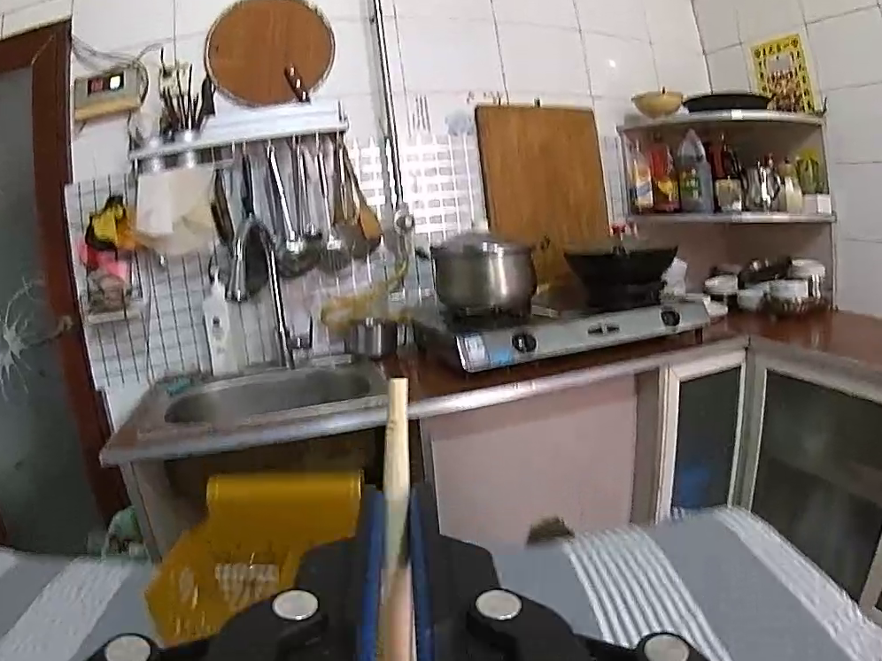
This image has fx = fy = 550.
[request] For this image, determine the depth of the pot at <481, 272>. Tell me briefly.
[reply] Close to 1.21 m.
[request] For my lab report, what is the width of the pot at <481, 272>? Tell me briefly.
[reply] About 0.24 m.
